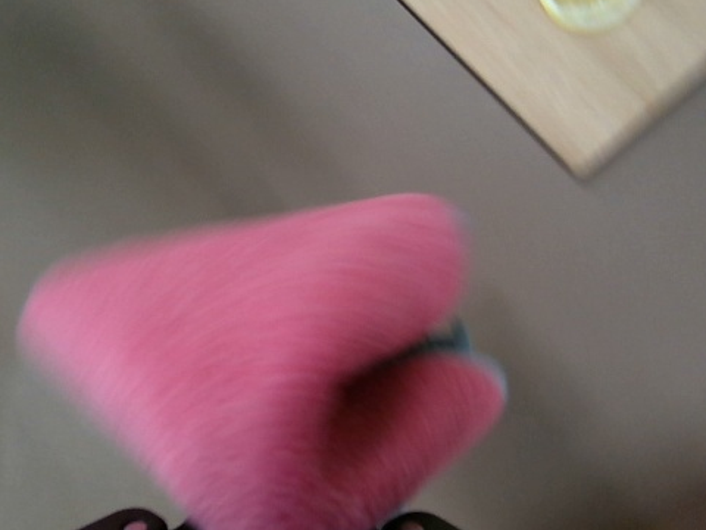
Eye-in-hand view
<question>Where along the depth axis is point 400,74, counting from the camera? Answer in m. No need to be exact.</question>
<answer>0.40 m</answer>
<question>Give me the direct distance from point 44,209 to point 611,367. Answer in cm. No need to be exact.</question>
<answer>50 cm</answer>
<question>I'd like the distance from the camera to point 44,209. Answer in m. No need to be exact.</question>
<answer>0.53 m</answer>
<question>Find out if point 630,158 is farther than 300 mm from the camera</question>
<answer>yes</answer>
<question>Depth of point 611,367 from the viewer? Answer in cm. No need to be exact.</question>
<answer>37 cm</answer>
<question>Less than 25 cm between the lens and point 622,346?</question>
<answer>no</answer>
